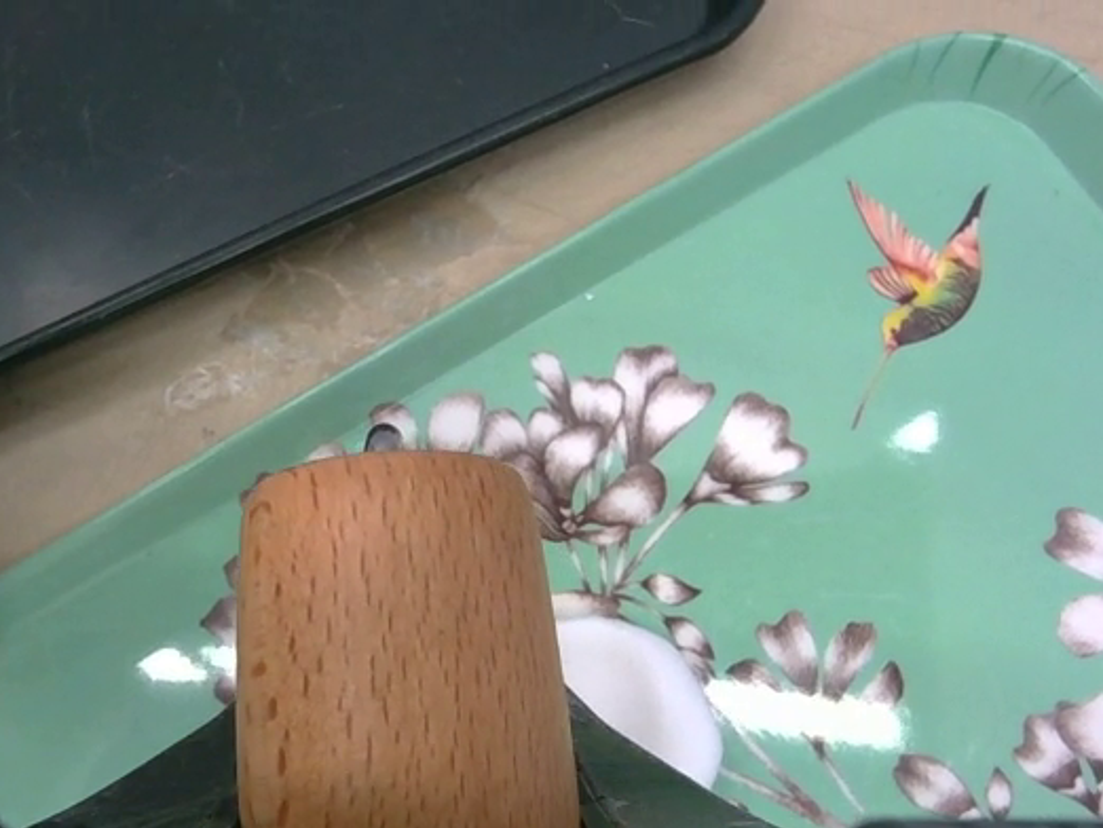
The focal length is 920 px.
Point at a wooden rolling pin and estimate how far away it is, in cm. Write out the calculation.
Position in the image: (406, 780)
Endpoints: (237, 743), (566, 728)
Span in the image = √((566 - 237)² + (743 - 728)²) = 329 px
True span ≈ 3.2 cm
Distance = focal length × true span / span in the image = 920 × 3.2 / 329 = 8.9 cm
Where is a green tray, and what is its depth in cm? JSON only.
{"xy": [966, 586], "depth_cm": 25.3}
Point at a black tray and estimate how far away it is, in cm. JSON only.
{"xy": [157, 132], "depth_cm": 30.2}
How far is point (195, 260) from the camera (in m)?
0.272
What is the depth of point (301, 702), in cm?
8.6
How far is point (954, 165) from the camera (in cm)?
27.5
